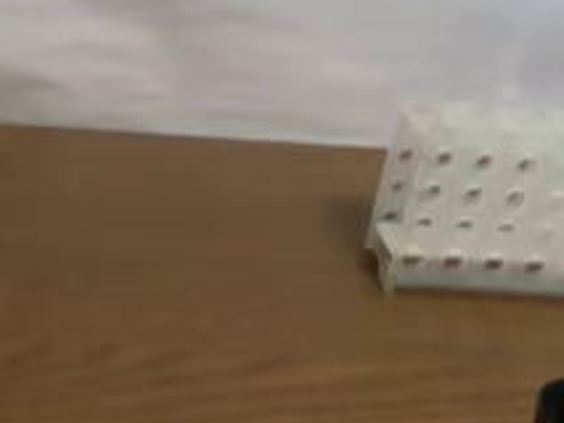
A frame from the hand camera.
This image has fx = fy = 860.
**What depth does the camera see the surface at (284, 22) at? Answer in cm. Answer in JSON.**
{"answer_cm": 61.0}

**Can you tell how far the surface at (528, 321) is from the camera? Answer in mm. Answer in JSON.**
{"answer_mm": 486}

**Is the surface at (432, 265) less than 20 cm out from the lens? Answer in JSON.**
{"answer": false}

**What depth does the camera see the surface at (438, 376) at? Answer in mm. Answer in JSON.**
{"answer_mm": 428}

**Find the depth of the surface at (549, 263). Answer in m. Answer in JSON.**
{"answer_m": 0.500}

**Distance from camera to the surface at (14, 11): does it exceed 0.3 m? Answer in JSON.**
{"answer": true}

